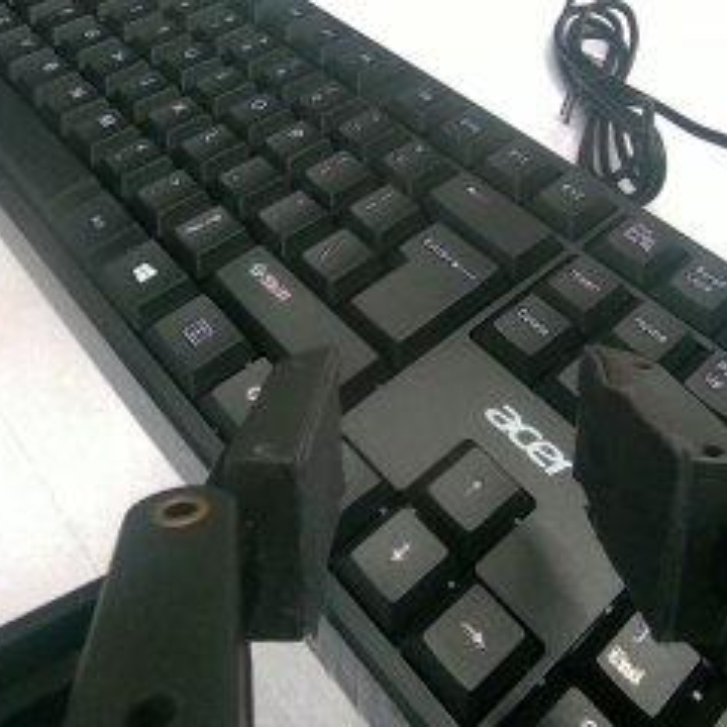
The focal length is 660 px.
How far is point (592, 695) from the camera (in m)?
0.109
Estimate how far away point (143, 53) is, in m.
0.215
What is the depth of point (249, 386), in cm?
13.9
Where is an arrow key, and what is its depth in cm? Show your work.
Location: (428, 552)
Edges: (362, 600), (436, 537)
Size in pixels = sqrt((436 - 362)^2 + (600 - 537)^2) = 97 px
Actual size: about 1.7 cm
Depth = focal length * actual size / size in pixels = 660 * 1.7 / 97 = 11.6 cm
